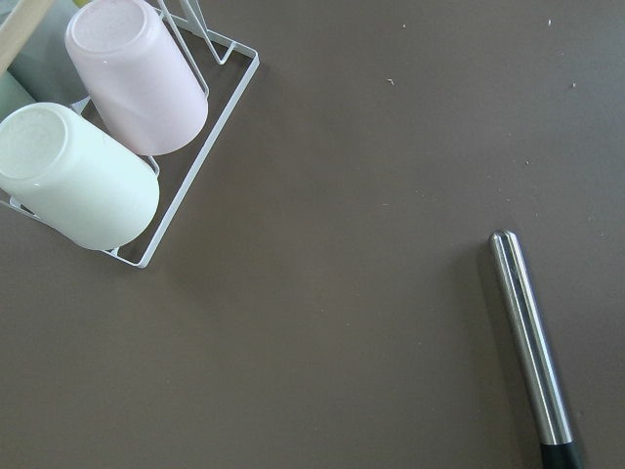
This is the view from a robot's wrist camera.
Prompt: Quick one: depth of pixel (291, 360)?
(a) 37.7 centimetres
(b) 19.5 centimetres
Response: (a)

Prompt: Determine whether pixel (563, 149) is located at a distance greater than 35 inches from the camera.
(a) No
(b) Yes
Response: (a)

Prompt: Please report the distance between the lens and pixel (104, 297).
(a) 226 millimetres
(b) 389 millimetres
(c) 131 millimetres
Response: (b)

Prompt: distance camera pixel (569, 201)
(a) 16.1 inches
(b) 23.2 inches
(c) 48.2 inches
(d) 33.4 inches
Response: (a)

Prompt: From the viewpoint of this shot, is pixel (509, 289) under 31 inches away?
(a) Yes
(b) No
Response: (a)

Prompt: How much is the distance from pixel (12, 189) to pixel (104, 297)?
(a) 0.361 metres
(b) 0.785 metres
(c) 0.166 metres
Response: (c)

